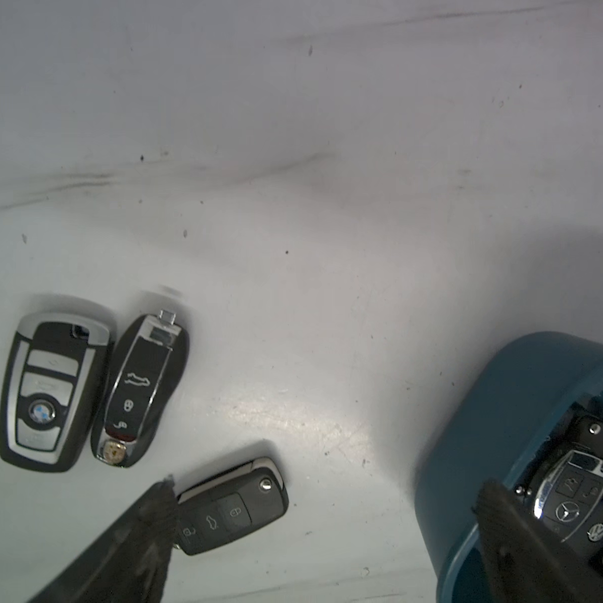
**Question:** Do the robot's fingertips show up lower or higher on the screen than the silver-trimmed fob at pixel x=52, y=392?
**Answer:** Lower.

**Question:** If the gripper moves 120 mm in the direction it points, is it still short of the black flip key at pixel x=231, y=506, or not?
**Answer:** Nope.

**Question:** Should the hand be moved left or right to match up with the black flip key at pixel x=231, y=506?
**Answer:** left

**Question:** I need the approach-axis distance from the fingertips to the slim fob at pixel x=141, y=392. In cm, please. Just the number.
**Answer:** 6.2

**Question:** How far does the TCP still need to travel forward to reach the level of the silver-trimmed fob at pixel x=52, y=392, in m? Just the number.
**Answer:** 0.060

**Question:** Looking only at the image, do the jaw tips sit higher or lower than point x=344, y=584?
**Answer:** Higher.

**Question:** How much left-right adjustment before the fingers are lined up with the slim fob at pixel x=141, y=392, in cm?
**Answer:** left 8.1

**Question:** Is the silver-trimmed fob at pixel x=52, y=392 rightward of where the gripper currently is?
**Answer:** Nope.

